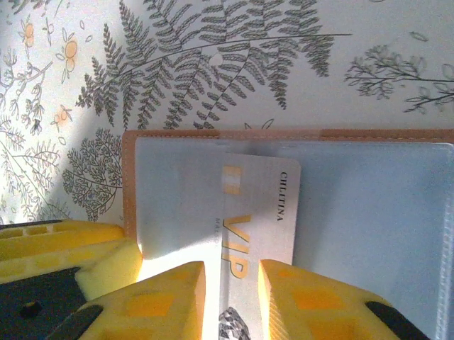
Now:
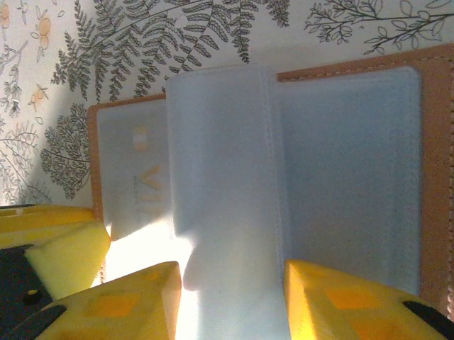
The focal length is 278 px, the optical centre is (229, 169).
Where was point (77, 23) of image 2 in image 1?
[106, 49]
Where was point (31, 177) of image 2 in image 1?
[51, 195]
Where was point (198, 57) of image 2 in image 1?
[233, 96]
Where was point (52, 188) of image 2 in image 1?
[73, 209]
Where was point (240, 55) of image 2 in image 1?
[277, 99]
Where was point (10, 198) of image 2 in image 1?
[28, 214]
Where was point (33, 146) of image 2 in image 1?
[55, 165]
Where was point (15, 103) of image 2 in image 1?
[36, 121]
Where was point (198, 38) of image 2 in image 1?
[234, 78]
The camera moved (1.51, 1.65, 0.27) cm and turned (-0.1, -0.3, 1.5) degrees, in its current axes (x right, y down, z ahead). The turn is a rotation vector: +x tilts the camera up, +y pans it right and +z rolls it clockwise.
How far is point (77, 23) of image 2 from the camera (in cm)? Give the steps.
In image 1: (106, 49)
Lens distortion: small
Without the rotation = (106, 49) rotated by (0.1, 0.3, -1.5) degrees = (105, 52)
Parallax in y = 52 - 23 = 29 px
Pixels from centre = 52 - 169 = -117 px
Depth = (focal length * move down - pixels from centre * move ahead) / parallax = (278 * 1.65 - (-117) * 0.27) / 29 = (458.7 - (-31.59)) / 29 = 490.29 / 29 = 16.9 cm
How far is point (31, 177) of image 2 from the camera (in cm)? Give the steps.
In image 1: (51, 195)
Lens distortion: small
Without the rotation = (51, 195) rotated by (0.1, 0.3, -1.5) degrees = (54, 199)
Parallax in x = 54 - 31 = 23 px
Pixels from centre = 54 - 229 = -175 px
Depth = (focal length * move right - pixels from centre * move ahead) / parallax = (278 * 1.51 - (-175) * 0.27) / 23 = (419.78 - (-47.25)) / 23 = 467.03 / 23 = 20.3 cm
